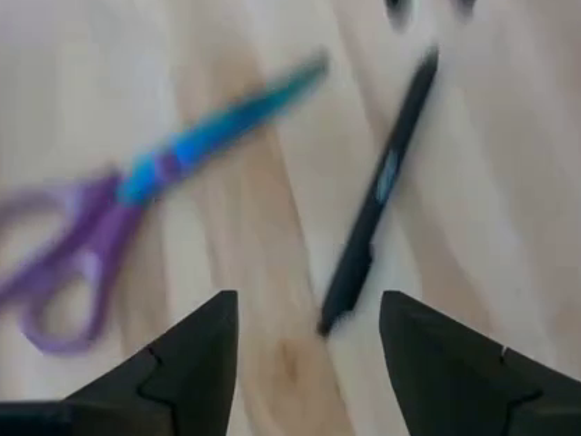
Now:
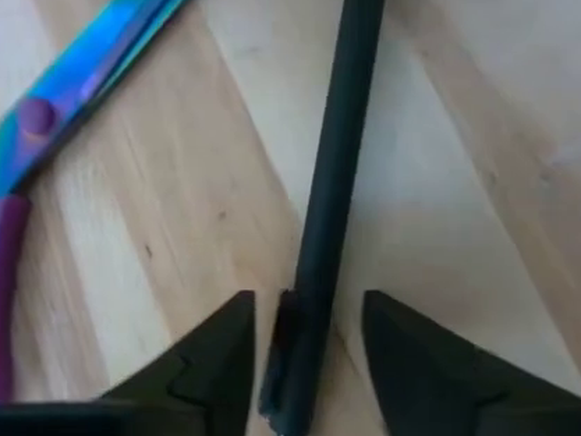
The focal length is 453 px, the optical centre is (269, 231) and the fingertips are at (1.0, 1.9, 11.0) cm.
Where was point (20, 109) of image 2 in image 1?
[154, 153]
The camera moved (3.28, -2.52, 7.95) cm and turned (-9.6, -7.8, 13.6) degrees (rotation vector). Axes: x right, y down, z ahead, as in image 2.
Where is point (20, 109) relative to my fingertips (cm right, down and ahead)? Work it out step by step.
Match in image 1: (154, 153)
Lens distortion: small
Without the rotation = (154, 153) rotated by (9.6, 7.8, -13.6) degrees = (190, 99)
Parallax in x = 190 − 20 = 170 px
Pixels from centre = 190 − 269 = -79 px
Depth = (focal length × move right − pixels from centre × move ahead) / parallax = (453 × 3.28 − (-79) × 7.95) / 170 = (1485.84 − (-628.05)) / 170 = 2113.89 / 170 = 12.4 cm
Right of the camera = (x − centre x) × depth / focal length = (20 − 269) × 12.4 / 453 = -6.8 cm
Down from the camera = (y − centre y) × depth / focal length = (109 − 231) × 12.4 / 453 = -3.3 cm
From the fingertips = (right, down, depth) − fingertips = (-6.8, -3.3, 12.4) − (1.0, 1.9, 11.0) = (-7.8, -5.2, 1.4) cm
Between the fingers? no
